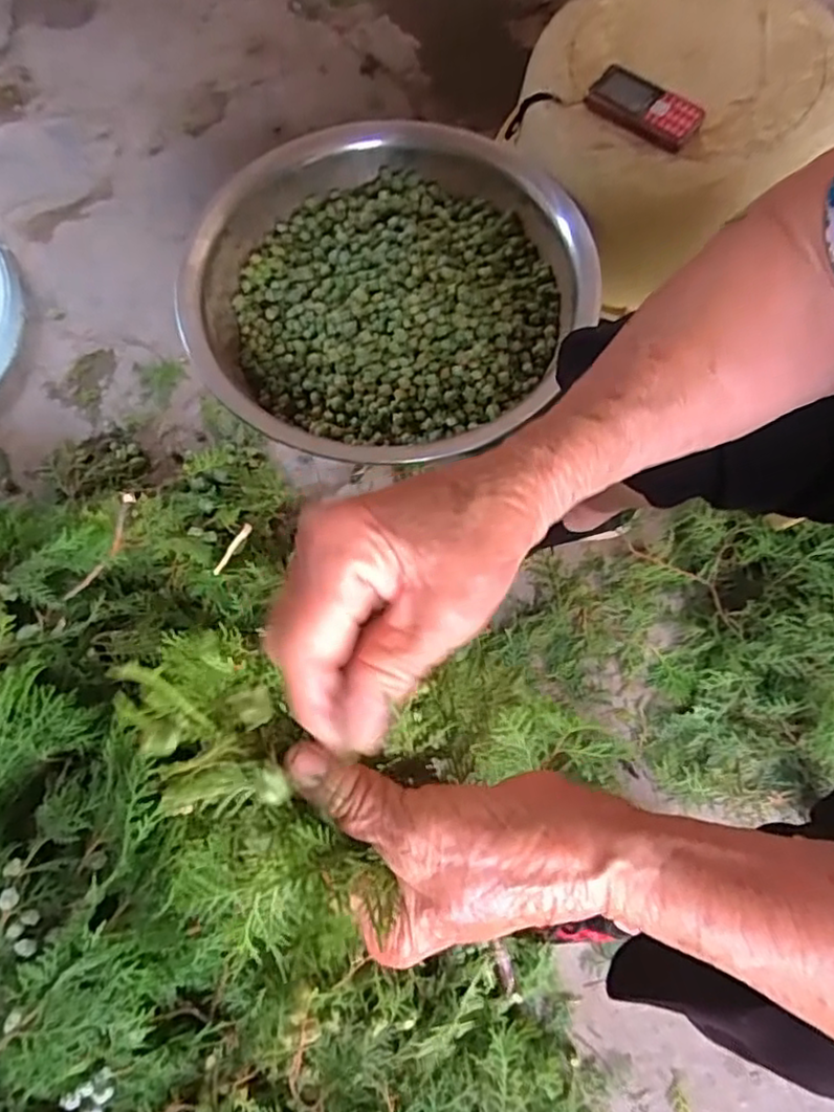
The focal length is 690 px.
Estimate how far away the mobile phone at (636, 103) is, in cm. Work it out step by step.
Opposite edges: (593, 82), (694, 136)
Physical span across the line of sight ≈ 12.4 cm
Span in pixels = √((694 - 593)² + (136 - 82)²) = 115 px
Distance = focal length · physical span / span in pixels = 690 · 12.4 / 115 = 74.4 cm
